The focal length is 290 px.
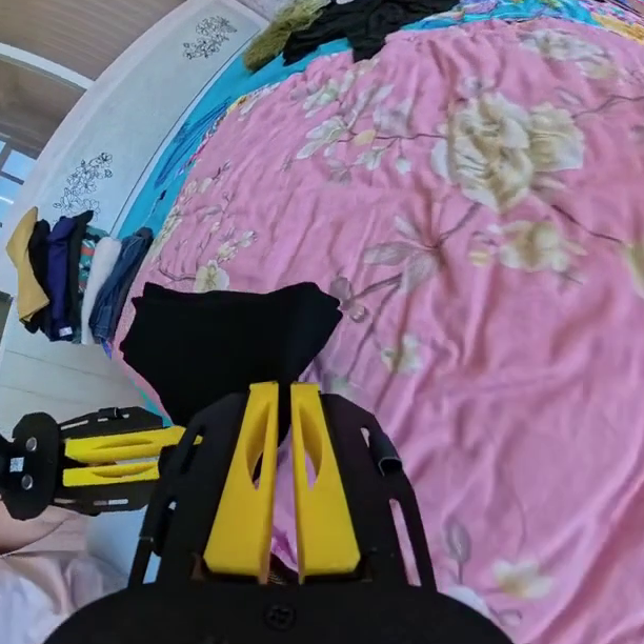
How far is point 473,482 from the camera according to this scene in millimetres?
182

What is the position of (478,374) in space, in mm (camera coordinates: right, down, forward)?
(124, 36, 216)

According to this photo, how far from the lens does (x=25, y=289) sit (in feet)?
1.961

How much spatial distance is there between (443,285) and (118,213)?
144.8 cm

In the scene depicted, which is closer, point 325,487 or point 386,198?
point 325,487

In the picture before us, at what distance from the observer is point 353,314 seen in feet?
1.011

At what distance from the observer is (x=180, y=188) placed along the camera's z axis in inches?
35.16

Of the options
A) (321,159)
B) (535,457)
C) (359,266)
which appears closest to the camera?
(535,457)

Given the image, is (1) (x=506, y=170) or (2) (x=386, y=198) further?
(2) (x=386, y=198)

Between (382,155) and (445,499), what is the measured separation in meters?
0.412

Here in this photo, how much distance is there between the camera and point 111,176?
1082 mm

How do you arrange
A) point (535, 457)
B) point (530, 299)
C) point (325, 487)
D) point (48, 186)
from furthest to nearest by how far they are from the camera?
1. point (48, 186)
2. point (530, 299)
3. point (535, 457)
4. point (325, 487)

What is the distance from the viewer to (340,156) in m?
0.433

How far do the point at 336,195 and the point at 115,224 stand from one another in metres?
1.249

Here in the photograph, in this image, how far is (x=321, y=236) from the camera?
1.257ft

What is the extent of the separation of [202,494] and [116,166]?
158.2 cm

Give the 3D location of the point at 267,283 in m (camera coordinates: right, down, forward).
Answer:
(-0.073, -0.054, 0.404)

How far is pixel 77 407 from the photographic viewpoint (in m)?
1.297

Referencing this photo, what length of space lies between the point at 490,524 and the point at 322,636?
0.200 m

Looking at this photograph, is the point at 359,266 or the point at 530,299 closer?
the point at 530,299

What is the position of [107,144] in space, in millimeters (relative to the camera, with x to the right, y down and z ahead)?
(-936, -892, 1037)

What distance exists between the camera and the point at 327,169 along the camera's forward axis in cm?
43.5

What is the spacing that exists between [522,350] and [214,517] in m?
0.231
